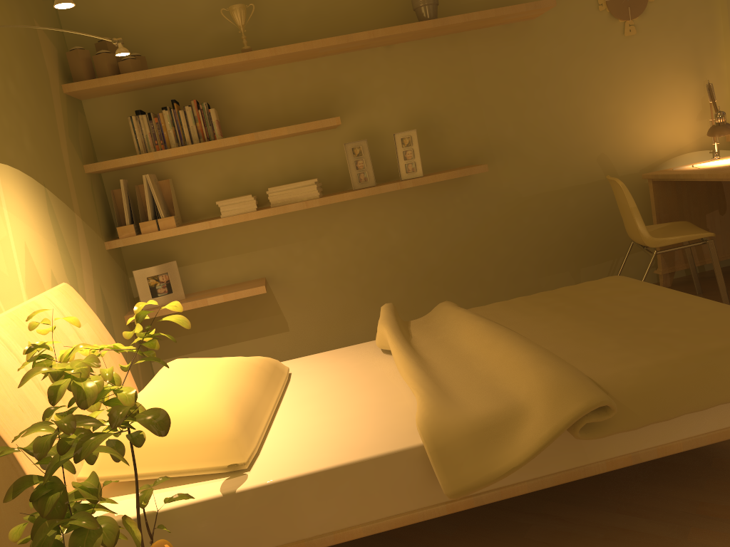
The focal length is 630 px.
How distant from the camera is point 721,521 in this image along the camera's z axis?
171cm

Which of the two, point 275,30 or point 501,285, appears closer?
point 275,30

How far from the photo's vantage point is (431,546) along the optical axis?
6.04 feet

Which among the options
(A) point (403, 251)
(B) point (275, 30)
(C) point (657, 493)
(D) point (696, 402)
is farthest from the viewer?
(A) point (403, 251)

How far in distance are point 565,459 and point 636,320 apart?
67 cm

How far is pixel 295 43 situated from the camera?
354cm

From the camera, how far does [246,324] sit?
3734mm

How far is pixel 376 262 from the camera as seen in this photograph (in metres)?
3.79

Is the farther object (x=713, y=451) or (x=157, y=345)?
(x=713, y=451)

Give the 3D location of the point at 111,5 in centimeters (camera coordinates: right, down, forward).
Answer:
(-135, -143, 338)

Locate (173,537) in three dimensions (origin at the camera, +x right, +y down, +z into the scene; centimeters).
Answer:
(-48, 66, 158)

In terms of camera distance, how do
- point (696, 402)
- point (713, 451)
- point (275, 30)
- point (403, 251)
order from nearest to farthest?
point (696, 402)
point (713, 451)
point (275, 30)
point (403, 251)

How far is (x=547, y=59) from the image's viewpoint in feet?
12.3

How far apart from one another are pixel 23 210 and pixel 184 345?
5.05 feet

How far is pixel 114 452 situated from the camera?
3.42ft

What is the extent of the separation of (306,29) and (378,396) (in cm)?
235

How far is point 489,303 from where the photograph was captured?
3932mm

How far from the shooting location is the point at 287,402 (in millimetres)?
2138

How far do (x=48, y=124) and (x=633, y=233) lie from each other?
291 cm

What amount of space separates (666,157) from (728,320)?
7.54ft

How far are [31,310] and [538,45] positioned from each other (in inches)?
121

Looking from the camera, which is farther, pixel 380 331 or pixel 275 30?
pixel 275 30

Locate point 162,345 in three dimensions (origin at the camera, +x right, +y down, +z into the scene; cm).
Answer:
(-118, 42, 368)
